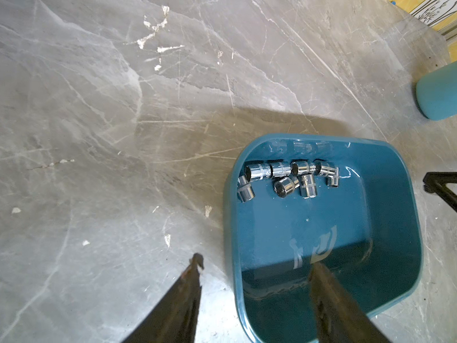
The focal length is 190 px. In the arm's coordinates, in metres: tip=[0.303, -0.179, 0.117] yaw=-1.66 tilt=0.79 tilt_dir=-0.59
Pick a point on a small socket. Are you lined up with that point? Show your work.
Small socket: pixel (285, 185)
Spot straight below the gripper: (206, 242)
Offset right in the image ≈ 0.082 m
Offset up in the image ≈ 0.056 m
Image right, in the arm's axes = (cos(yaw), sin(yaw)) = (cos(-1.66), sin(-1.66)) = (-0.089, -0.996)
Image up, in the arm's axes = (-sin(yaw), cos(yaw)) = (0.996, -0.089)
Move = offset right × image right + offset up × image up = 0.082 × (-0.089, -0.996) + 0.056 × (0.996, -0.089) = (0.048, -0.087) m
Goal = tip + move = (0.303, -0.179) + (0.048, -0.087) = (0.351, -0.266) m
Length of the move = √(0.048² + (-0.087)²) = 0.099 m
Lined up (within 0.02 m)? 0.099 ≥ 0.02, so no
